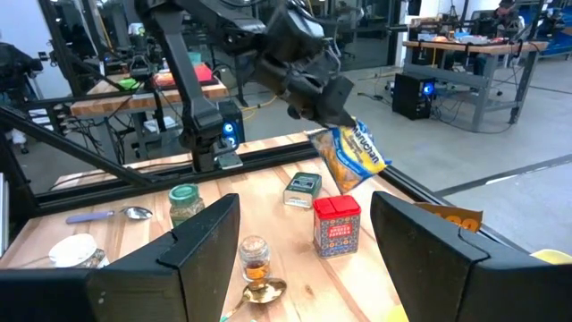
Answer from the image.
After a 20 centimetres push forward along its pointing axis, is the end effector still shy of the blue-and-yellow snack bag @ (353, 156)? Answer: yes
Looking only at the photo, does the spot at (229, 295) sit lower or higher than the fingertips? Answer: lower
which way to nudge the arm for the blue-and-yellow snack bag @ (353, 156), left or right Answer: right
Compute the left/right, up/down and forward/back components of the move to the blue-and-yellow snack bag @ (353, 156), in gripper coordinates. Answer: 10.7 centimetres right, then 11.5 centimetres down, then 37.2 centimetres forward
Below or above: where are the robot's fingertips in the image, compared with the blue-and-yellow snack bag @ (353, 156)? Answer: below
